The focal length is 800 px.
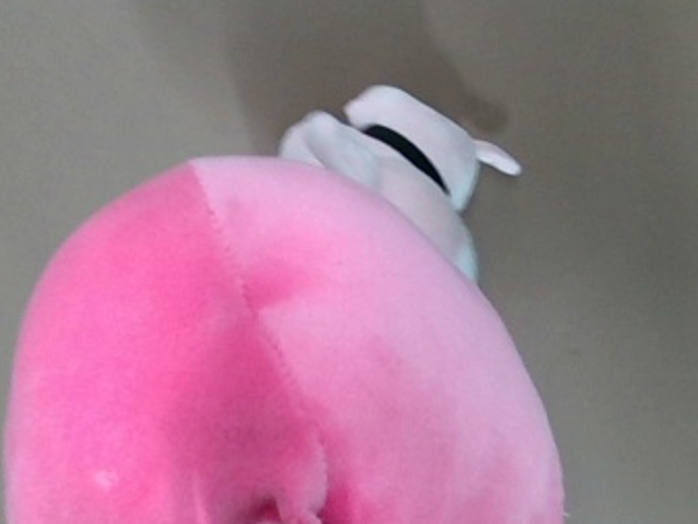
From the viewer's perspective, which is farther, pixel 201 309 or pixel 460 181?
pixel 460 181

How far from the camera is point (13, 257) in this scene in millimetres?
506

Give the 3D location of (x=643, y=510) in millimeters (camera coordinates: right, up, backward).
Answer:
(248, -210, -669)

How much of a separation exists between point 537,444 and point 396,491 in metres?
0.04

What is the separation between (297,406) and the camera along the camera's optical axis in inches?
6.68

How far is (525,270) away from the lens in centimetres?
56.5

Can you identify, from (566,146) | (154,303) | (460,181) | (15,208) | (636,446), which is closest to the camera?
(154,303)

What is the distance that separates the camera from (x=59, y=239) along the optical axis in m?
0.51

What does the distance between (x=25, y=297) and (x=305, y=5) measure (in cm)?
25.7

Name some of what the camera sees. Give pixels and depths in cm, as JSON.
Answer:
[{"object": "toy", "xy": [274, 388], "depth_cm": 17.0}]

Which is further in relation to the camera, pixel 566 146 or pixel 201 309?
pixel 566 146

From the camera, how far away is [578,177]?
54.6cm

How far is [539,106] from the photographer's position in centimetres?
52.2

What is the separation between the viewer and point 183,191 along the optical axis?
0.605 feet

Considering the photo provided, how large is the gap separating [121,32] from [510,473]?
0.38 m

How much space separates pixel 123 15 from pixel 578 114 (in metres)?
0.29

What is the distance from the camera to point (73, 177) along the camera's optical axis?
493 mm

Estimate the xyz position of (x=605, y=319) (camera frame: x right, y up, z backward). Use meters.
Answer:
(0.189, -0.043, -0.591)
